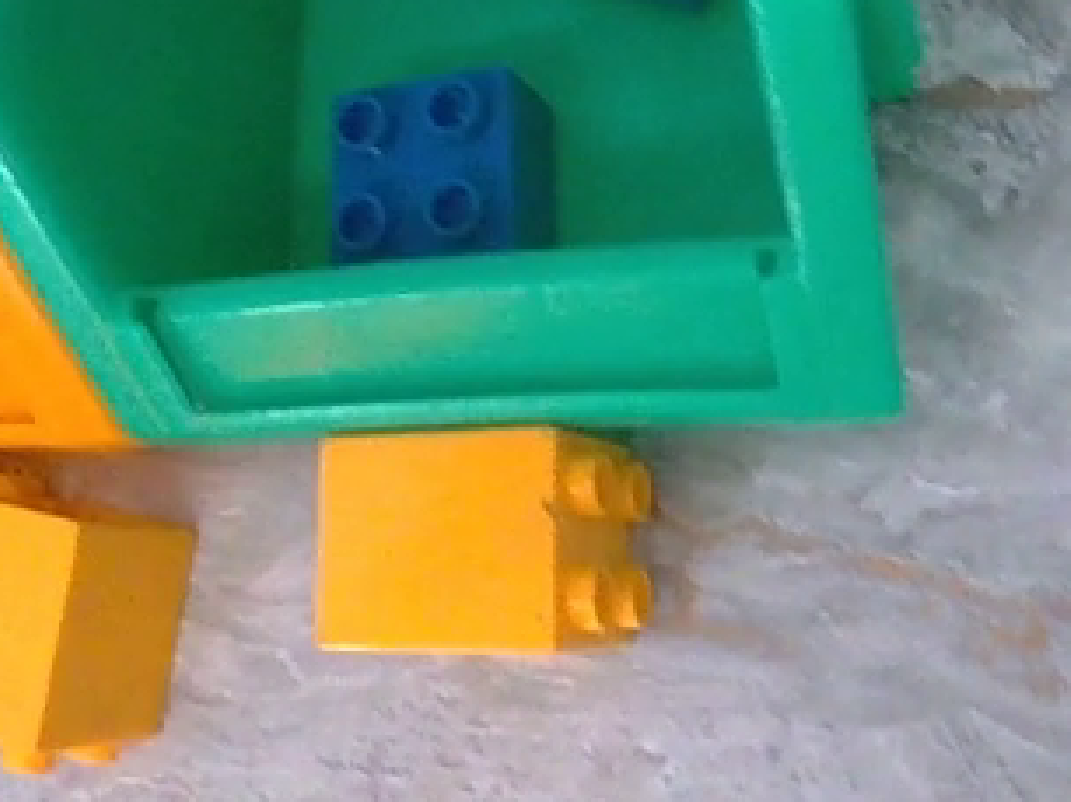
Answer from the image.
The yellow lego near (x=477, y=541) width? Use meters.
0.031 meters
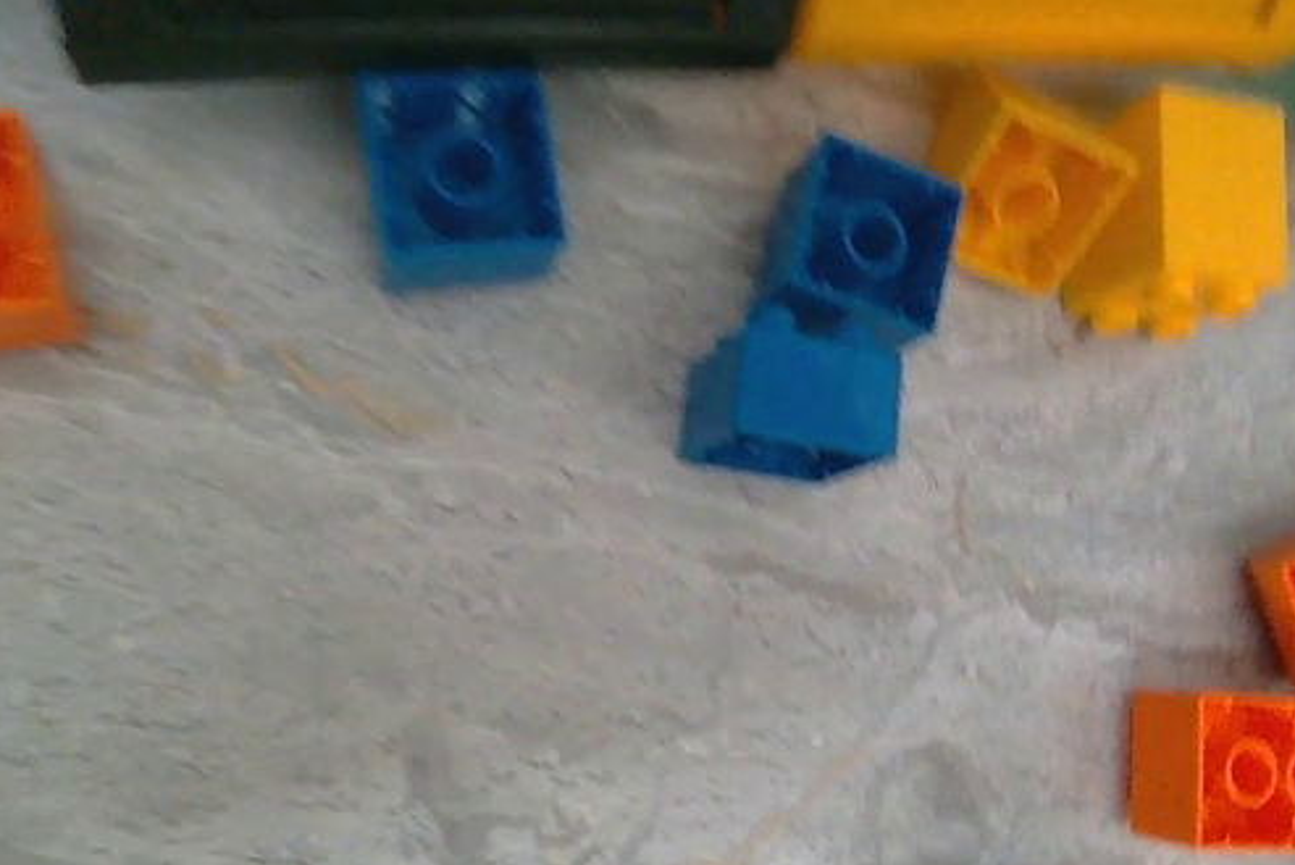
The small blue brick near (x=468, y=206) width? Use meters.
0.031 meters
